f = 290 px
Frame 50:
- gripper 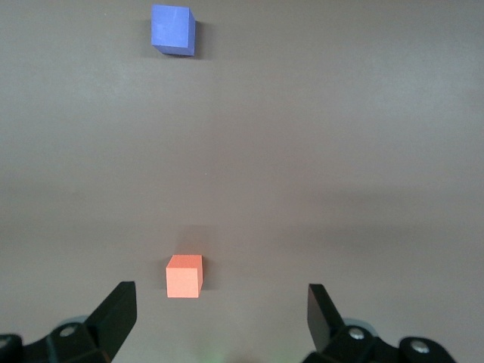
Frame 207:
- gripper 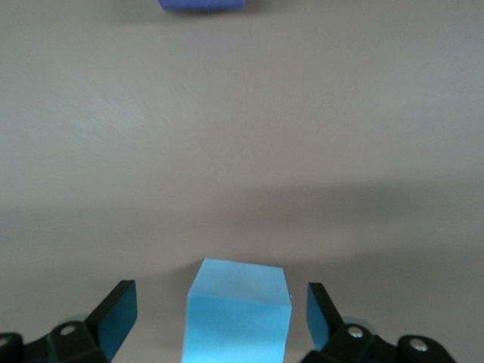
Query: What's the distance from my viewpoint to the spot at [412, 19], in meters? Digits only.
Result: 0.198
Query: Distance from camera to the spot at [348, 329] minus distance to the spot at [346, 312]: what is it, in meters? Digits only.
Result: -0.113
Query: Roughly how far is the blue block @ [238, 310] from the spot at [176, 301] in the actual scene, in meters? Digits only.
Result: 0.083
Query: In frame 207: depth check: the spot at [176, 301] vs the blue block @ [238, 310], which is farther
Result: spot at [176, 301]
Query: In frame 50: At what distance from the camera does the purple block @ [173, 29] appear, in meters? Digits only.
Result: 0.464
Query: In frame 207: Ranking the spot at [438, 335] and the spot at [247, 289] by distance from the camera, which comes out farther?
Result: spot at [438, 335]
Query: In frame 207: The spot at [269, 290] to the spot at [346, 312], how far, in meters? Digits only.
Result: 0.084
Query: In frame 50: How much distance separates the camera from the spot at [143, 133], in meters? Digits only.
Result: 0.556
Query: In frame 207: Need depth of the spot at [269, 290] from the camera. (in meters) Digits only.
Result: 0.174
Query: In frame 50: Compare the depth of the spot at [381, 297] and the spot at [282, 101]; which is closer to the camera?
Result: spot at [282, 101]
